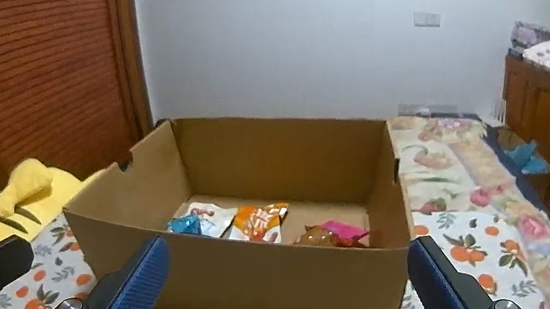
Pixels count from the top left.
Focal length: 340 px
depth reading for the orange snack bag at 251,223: 15.5 inches
